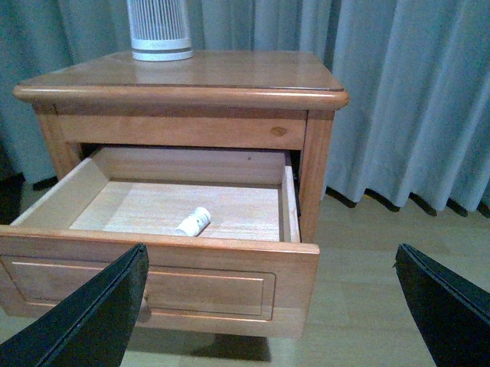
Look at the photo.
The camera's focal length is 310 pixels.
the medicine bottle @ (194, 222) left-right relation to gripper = left
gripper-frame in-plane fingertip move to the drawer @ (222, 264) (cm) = 3.1 to the left; 14.8 down
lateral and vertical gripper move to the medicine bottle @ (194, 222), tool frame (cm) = 8.5 to the left; 20.5 down
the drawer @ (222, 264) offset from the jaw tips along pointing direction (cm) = 14.8
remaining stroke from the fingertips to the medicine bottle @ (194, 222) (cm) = 29.1
